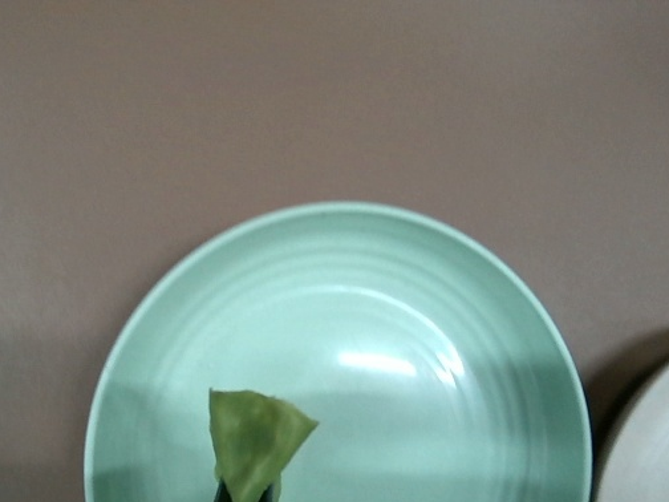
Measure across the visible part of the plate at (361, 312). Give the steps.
Actual size ≈ 19.0 cm
Edge pixels: (113, 348), (589, 446)
Apparent size = √((589 - 113)² + (446 - 348)²) = 486 px
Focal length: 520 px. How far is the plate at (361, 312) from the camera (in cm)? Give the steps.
Distance = focal length · actual size / apparent size = 520 · 19.0 / 486 = 20.3 cm
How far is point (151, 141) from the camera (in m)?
0.216
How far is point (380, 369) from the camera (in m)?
0.216
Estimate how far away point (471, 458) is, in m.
0.219
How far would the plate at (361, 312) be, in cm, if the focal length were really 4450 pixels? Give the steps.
Distance = focal length · actual size / apparent size = 4450 · 19.0 / 486 = 174.0 cm
